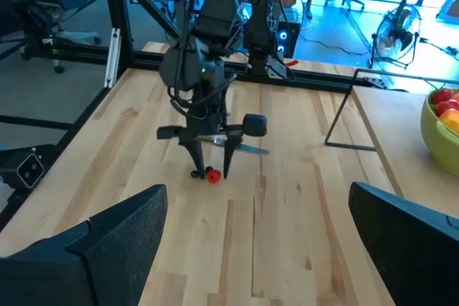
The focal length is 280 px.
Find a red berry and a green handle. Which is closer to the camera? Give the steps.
Red berry: at (443, 96), depth ≈ 36.2 cm
Green handle: at (453, 137), depth ≈ 29.9 cm
Comparison: 29.9 < 36.2
Closer to the camera: green handle
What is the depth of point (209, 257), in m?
0.397
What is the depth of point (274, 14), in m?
0.667
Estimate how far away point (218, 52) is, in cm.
41.1
